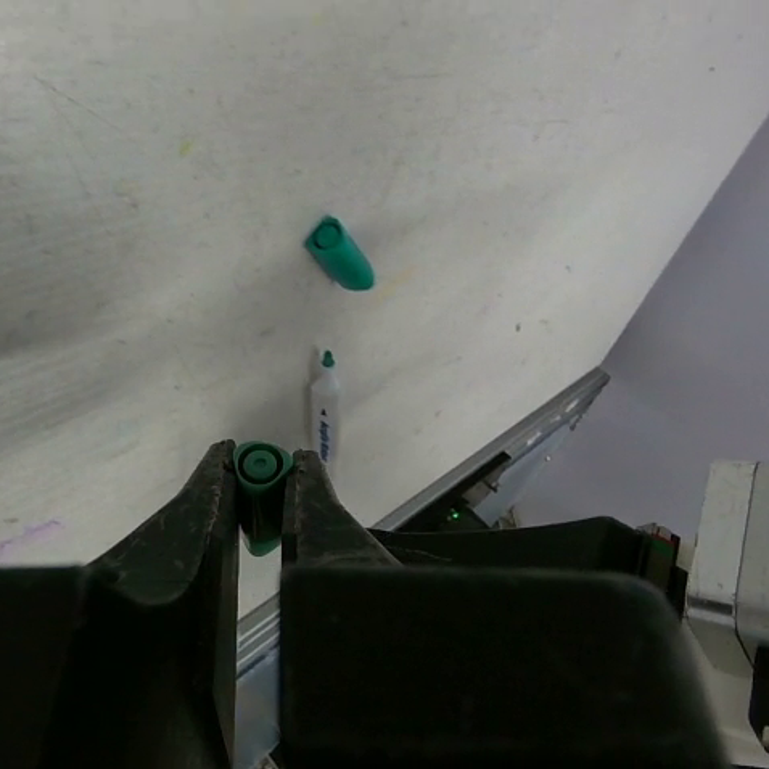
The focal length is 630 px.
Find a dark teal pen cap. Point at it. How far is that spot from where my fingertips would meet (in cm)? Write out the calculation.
Where the fingertips would meet: pixel (270, 463), depth ≈ 14.9 cm
Dark teal pen cap: pixel (332, 248), depth ≈ 19.1 cm
Ahead = object depth − fingertip depth = 19.1 − 14.9 = 4.2 cm
Right of the fingertips ≈ 1.7 cm
Down from the fingertips ≈ -6.0 cm
Distance = √(ahead² + right² + down²) = √(4.2² + 1.7² + (-6.0)²) = 7.5 cm
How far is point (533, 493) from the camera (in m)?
0.852
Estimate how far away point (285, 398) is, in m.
0.247
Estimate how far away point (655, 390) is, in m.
0.668
